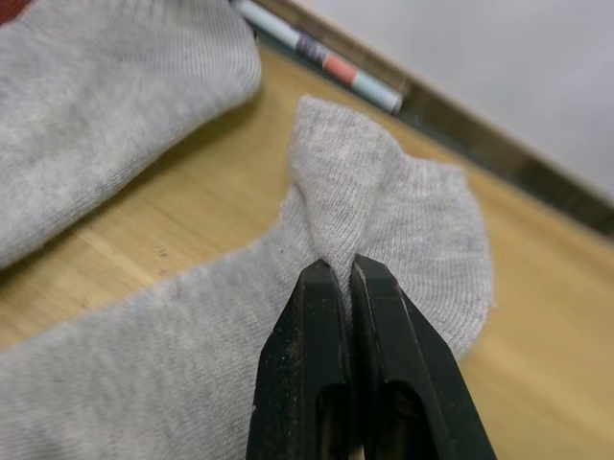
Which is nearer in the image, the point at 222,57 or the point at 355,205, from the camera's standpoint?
the point at 355,205

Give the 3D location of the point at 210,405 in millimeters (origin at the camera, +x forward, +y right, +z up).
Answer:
(87, -23, -42)

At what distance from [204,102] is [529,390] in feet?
0.506

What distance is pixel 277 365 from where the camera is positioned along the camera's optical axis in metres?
0.065

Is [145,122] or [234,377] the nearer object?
[234,377]

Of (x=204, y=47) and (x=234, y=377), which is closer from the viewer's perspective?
(x=234, y=377)

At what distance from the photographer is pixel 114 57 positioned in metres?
0.146

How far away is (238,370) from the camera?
93 mm

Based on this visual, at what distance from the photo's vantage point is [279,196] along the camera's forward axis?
0.461 feet

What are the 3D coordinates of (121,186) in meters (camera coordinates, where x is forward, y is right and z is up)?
(0.132, -0.066, 0.015)

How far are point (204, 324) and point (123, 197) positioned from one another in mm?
61

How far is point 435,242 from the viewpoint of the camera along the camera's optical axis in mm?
118

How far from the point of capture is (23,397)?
3.27 inches

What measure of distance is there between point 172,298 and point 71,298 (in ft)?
0.112

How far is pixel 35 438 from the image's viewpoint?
0.079m

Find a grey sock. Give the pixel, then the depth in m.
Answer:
[403, 210], 0.120 m

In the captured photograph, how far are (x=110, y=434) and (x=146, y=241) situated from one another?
5.9 cm

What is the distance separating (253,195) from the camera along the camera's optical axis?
139 mm
